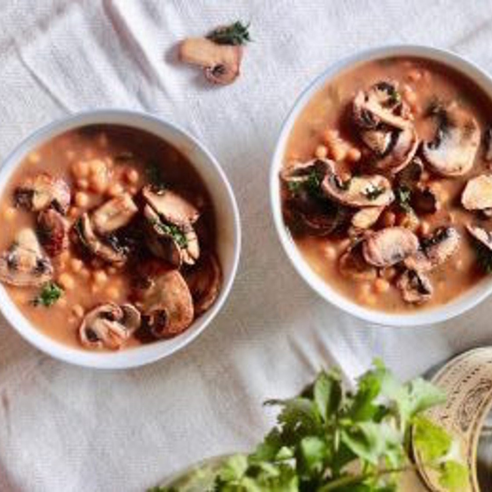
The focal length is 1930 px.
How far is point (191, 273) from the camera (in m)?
0.939
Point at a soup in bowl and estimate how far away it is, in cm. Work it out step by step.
Pixel: (404, 185)
Edge pixels: (399, 323), (409, 46)
Size in pixels = sqrt((409 - 399)^2 + (323 - 46)^2) = 277 px
Real size ≈ 13.6 cm
Depth = focal length * real size / size in pixels = 1930 * 13.6 / 277 = 94.8 cm
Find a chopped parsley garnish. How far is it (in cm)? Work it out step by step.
Pixel: (231, 34)
Edge pixels: (206, 37), (248, 32)
Size in pixels = sqrt((248 - 206)^2 + (37 - 32)^2) = 42 px
Real size ≈ 2.1 cm
Depth = focal length * real size / size in pixels = 1930 * 2.1 / 42 = 96.5 cm
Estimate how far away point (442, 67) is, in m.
0.948
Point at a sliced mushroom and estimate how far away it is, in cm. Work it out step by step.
Pixel: (164, 300)
Edge pixels: (153, 261), (174, 336)
Size in pixels = sqrt((174 - 153)^2 + (336 - 261)^2) = 78 px
Real size ≈ 3.7 cm
Depth = focal length * real size / size in pixels = 1930 * 3.7 / 78 = 91.6 cm
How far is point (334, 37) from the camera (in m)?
0.972
